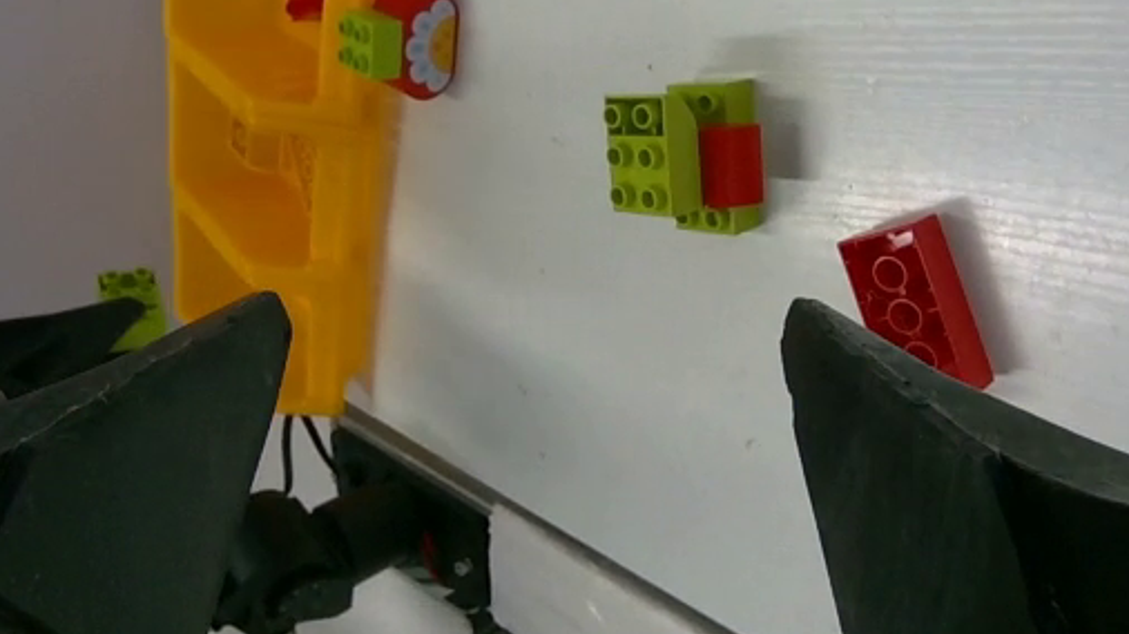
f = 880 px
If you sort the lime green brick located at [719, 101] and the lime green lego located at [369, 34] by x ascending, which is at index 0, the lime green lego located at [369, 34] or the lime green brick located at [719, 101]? the lime green lego
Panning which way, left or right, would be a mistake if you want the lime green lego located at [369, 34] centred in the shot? right
